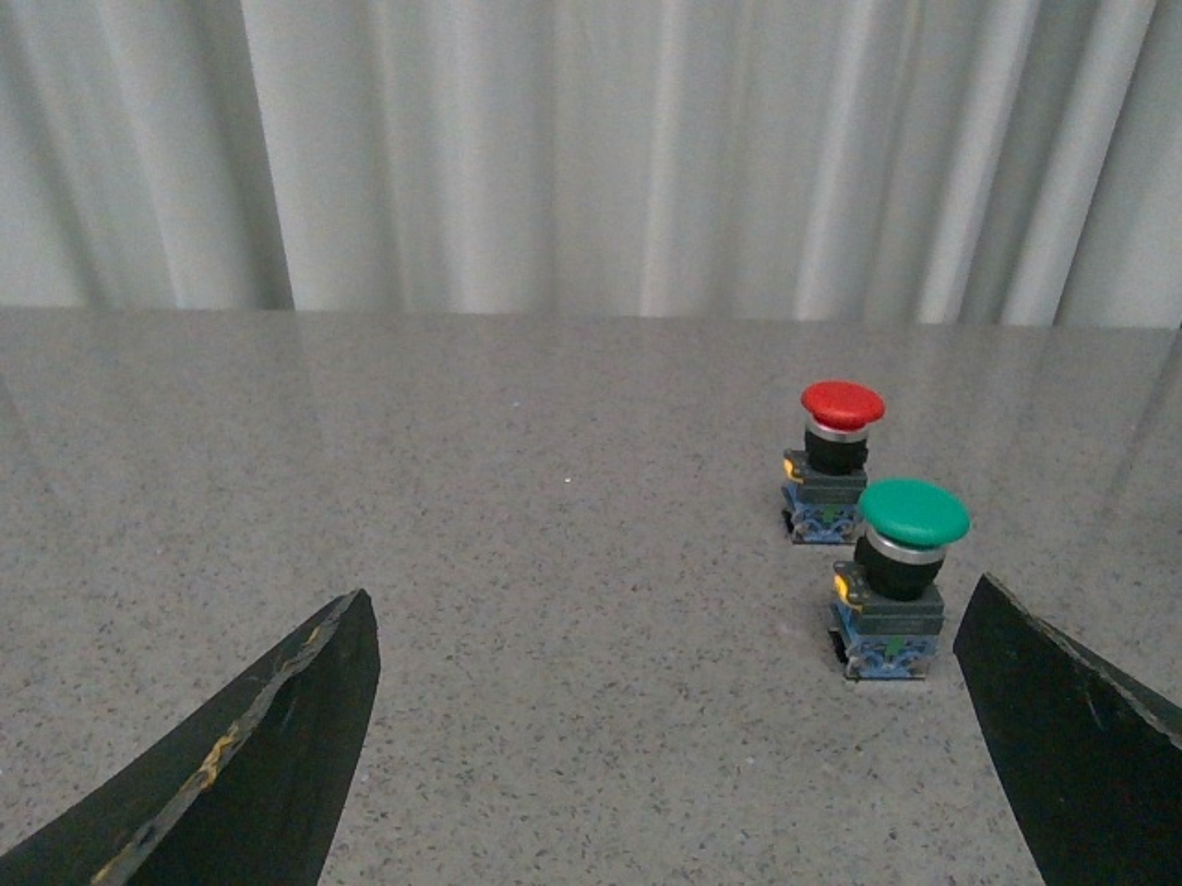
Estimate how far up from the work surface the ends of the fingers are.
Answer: The tips are 15.3 cm up.
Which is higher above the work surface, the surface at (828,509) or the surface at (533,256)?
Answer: The surface at (533,256) is higher.
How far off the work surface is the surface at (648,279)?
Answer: Its height is 3.6 cm.
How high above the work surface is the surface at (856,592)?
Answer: It's 3.8 cm up.
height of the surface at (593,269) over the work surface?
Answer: It's 3.6 cm up.
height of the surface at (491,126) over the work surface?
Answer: It's 15.9 cm up.
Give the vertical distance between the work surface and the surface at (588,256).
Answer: It's 4.8 cm up.
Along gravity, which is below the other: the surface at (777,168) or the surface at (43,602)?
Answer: The surface at (43,602) is lower.
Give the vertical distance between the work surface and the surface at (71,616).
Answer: It's 0.0 cm up.
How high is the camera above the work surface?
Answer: The camera is at 21.8 cm.
